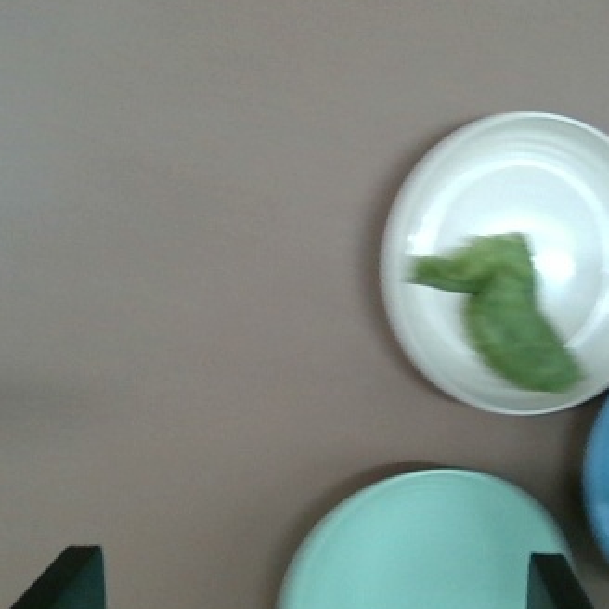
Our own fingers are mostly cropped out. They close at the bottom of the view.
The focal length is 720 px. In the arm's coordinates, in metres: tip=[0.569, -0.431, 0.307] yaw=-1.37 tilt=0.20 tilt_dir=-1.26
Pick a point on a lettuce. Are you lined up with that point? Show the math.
Lettuce: at (504, 316)
Going straight down, the gripper lands at: (251, 381)
Offset right in the picture ≈ 0.161 m
Offset up in the picture ≈ 0.040 m
Picture right, in the arm's axes = (cos(yaw), sin(yaw)) = (cos(-1.37), sin(-1.37)) = (0.199, -0.980)
Picture up, in the arm's axes = (-sin(yaw), cos(yaw)) = (0.980, 0.199)
Move = offset right × picture right + offset up × picture up = 0.161 × (0.199, -0.980) + 0.040 × (0.980, 0.199) = (0.071, -0.150) m
Goal = tip + move = (0.569, -0.431) + (0.071, -0.150) = (0.640, -0.581) m
Distance to move = √(0.071² + (-0.150)²) = 0.166 m
Lined up (within 0.02 m)? 0.166 ≥ 0.02, so no
